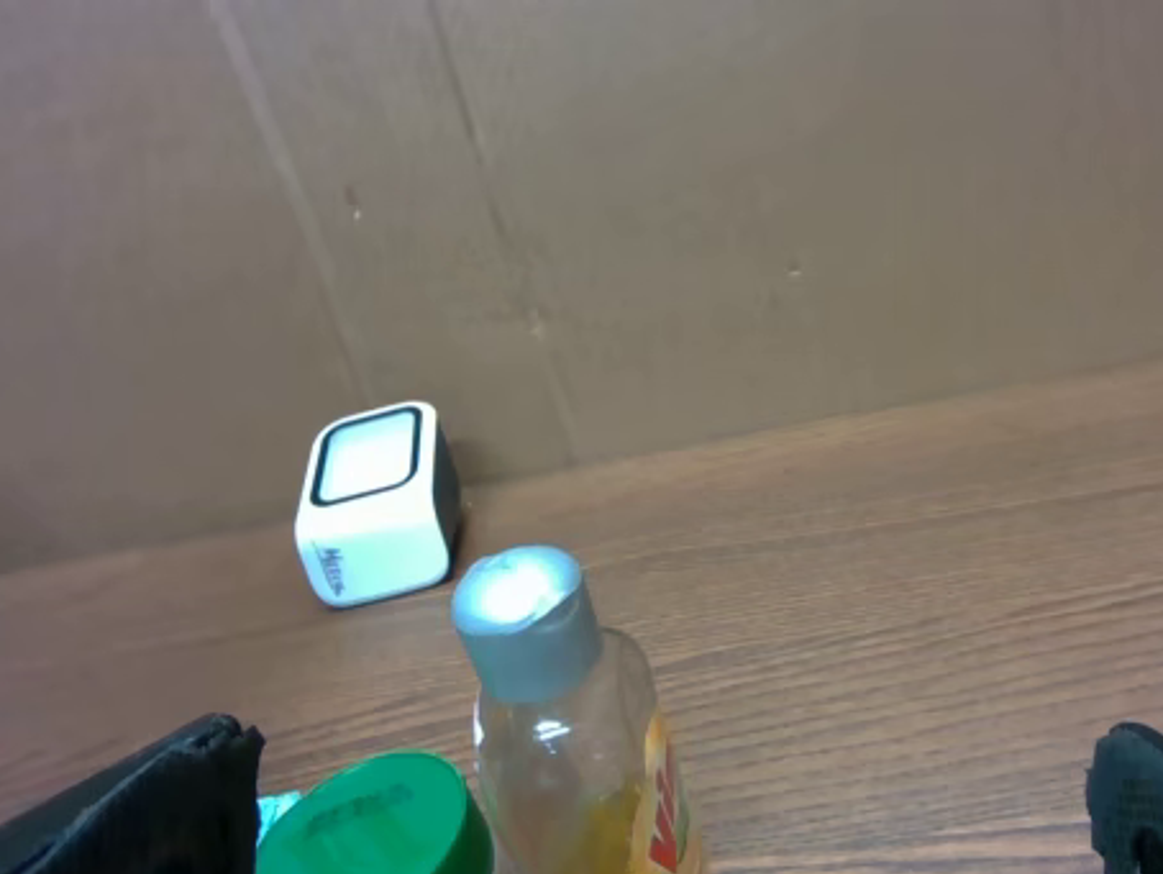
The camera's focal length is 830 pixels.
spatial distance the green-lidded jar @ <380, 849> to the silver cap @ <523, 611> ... 10.7 centimeters
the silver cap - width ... 2.9 centimeters
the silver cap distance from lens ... 18.3 centimeters
